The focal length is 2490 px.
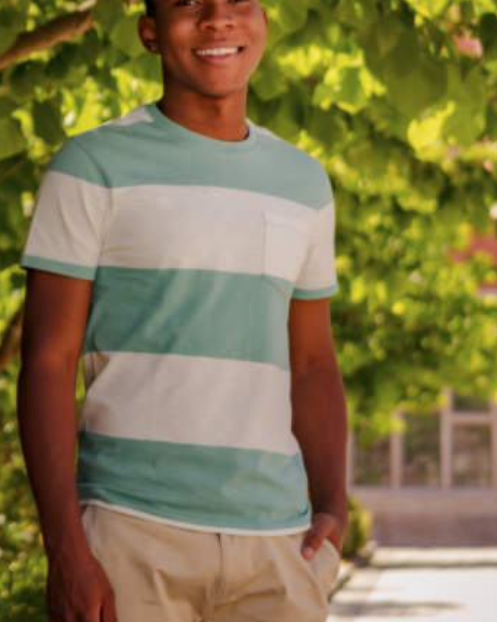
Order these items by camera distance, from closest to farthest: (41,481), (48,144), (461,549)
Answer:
(41,481) < (48,144) < (461,549)

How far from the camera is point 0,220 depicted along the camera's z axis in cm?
1092

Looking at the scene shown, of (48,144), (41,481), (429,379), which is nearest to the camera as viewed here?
(41,481)

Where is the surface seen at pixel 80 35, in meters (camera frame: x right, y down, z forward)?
(-0.71, -1.17, 10.53)

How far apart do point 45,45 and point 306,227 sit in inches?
192

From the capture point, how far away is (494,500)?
40.7m

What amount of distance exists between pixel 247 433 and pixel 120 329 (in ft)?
0.91

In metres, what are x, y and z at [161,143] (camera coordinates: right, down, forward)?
(-0.15, -0.29, 4.35)

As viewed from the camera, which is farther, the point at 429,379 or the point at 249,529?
the point at 429,379

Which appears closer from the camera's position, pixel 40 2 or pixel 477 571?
pixel 40 2

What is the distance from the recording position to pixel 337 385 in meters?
4.92

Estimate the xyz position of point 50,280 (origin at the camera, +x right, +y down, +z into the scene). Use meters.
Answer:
(-0.33, -0.05, 4.14)

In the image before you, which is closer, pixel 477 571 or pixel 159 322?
pixel 159 322

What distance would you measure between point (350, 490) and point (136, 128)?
34.8 m

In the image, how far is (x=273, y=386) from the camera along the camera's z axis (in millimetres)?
4332

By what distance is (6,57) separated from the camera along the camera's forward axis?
9304 mm

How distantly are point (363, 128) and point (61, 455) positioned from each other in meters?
7.94

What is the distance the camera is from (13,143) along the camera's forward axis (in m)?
10.1

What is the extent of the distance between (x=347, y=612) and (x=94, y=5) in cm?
1465

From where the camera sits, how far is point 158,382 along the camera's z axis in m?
4.13

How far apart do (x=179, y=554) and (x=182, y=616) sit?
0.13 metres

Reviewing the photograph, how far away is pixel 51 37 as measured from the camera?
9301mm

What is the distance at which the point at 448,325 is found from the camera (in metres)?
26.6
